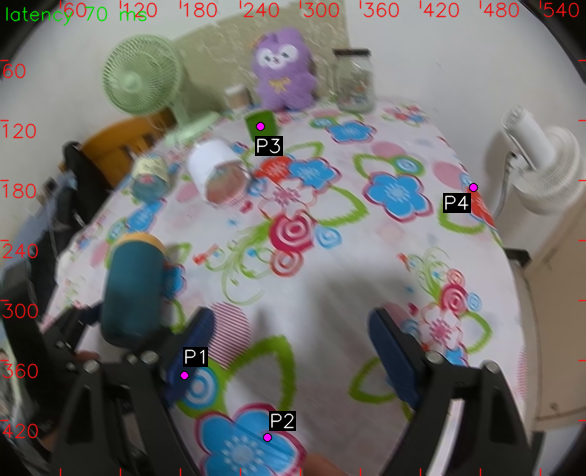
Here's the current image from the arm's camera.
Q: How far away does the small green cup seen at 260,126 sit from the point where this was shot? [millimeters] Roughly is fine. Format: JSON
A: {"result_mm": 337}
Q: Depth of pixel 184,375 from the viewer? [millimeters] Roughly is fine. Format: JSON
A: {"result_mm": 72}
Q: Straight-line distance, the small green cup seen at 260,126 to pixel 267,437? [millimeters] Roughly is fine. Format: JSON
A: {"result_mm": 408}
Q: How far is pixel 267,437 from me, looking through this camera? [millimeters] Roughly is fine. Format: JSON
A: {"result_mm": 119}
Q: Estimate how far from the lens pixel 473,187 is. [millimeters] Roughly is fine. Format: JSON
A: {"result_mm": 220}
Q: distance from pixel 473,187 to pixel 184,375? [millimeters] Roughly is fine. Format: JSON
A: {"result_mm": 349}
